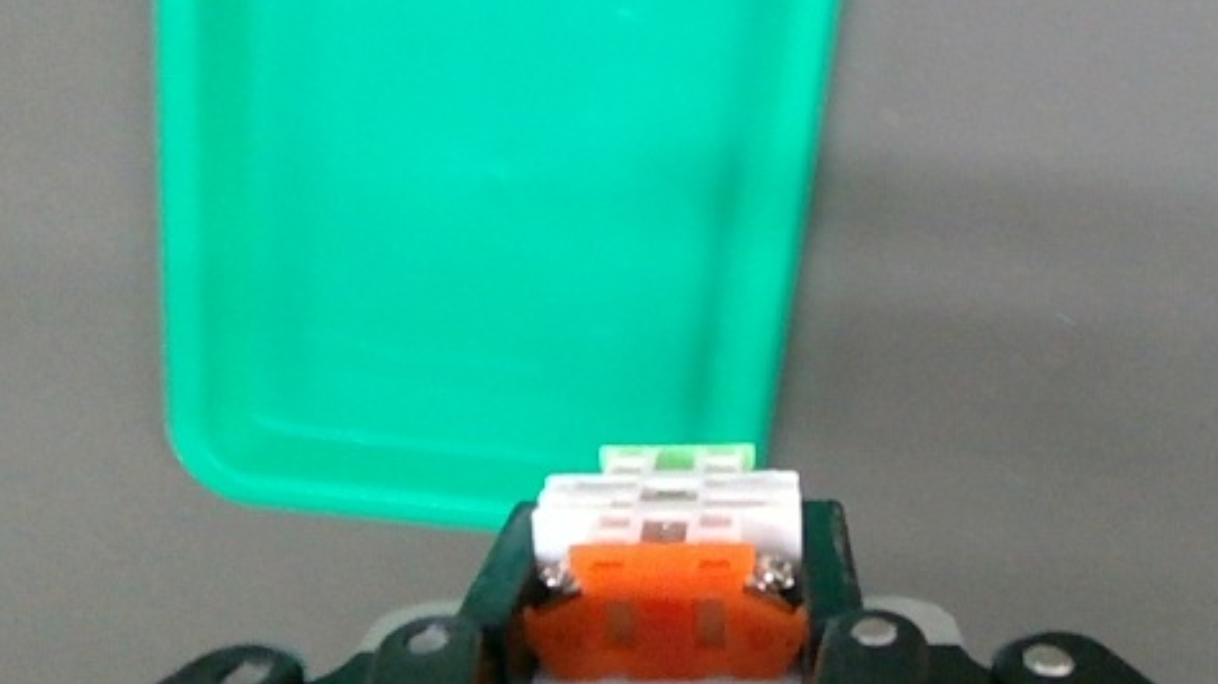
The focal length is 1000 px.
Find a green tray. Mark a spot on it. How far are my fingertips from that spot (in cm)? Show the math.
Where the fingertips would meet: pixel (680, 601), depth ~ 16.4 cm
Green tray: pixel (497, 9), depth ~ 41.8 cm
Forward = object depth - fingertip depth = 41.8 - 16.4 = 25.4 cm
Right of the fingertips ~ -9.3 cm
Down from the fingertips ~ -15.3 cm
Total distance = sqrt(forward**2 + right**2 + down**2) = sqrt(25.4**2 + (-9.3)**2 + (-15.3)**2) = 31.1 cm
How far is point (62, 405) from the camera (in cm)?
46.4
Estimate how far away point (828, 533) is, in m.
0.147
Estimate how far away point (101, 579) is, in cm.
49.3
